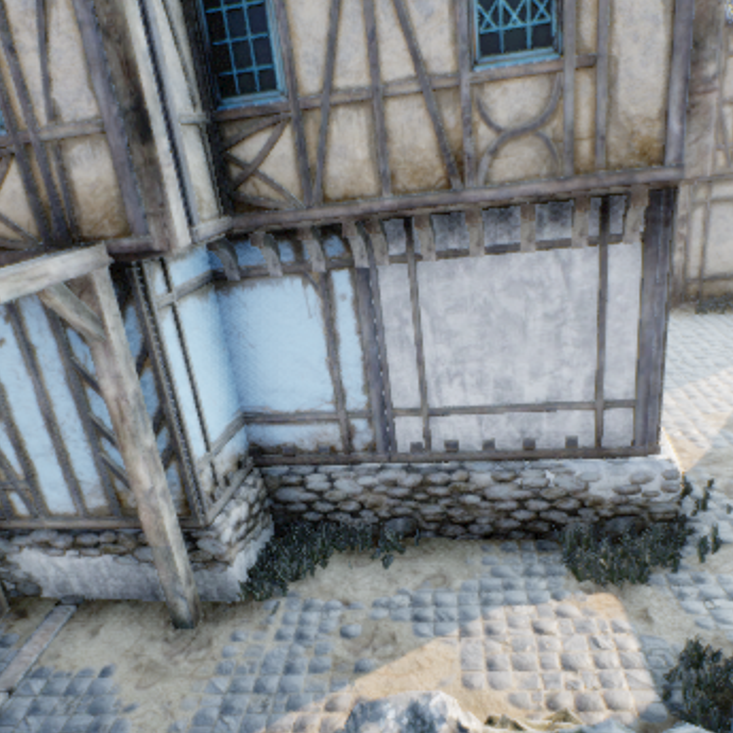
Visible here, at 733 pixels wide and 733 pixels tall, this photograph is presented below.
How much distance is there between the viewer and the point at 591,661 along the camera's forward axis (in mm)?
6070

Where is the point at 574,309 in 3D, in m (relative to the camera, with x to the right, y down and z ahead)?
(2.22, -0.56, 7.47)

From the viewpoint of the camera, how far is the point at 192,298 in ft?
25.0

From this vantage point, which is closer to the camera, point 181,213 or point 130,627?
point 181,213

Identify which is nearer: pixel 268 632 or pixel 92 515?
pixel 268 632

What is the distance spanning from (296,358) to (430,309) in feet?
5.63

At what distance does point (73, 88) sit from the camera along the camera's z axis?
5976 mm

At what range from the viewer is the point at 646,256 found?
23.4 feet

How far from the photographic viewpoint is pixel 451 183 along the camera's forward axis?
6.73 meters

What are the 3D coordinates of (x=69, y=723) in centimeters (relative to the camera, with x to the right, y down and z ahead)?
(-286, 343, 606)

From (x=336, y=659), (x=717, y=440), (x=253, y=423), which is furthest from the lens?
(x=717, y=440)

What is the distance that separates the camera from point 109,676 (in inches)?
261

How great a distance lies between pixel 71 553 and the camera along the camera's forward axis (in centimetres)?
785

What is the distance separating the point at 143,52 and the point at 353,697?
230 inches

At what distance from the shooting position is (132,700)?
6269mm

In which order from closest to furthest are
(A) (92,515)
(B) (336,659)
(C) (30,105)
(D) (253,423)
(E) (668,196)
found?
1. (C) (30,105)
2. (B) (336,659)
3. (E) (668,196)
4. (A) (92,515)
5. (D) (253,423)

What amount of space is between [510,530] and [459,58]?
5096 millimetres

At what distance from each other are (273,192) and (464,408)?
3.18 m

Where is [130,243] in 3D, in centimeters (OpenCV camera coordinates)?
(-210, -104, 625)

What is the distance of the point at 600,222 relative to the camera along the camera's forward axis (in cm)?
715

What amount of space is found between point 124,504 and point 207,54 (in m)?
4.66

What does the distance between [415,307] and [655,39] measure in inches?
126

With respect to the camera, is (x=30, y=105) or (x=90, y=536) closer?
(x=30, y=105)
